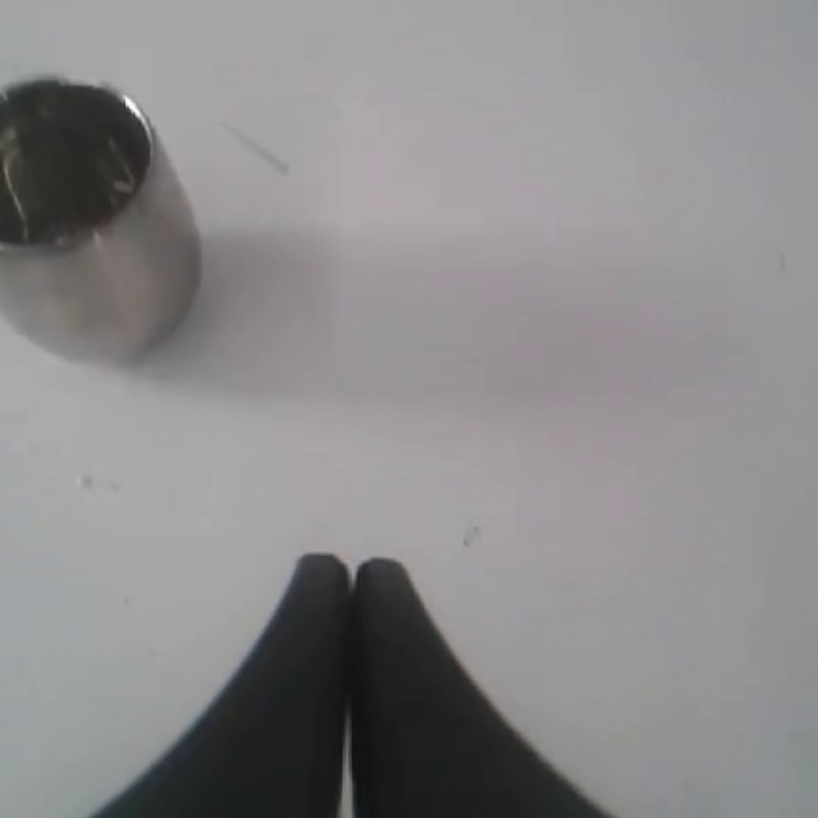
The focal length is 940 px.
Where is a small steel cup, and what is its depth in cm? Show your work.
Location: (65, 200)
Edges: (8, 88), (140, 352)
Size in pixels = √((140 − 8)² + (352 − 88)²) = 295 px
Real size ≈ 9.4 cm
Depth = focal length × real size ÷ size in pixels = 940 × 9.4 ÷ 295 = 30.0 cm
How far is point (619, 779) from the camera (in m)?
0.292
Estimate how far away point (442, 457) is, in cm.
35.0
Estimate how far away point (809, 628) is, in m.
0.311
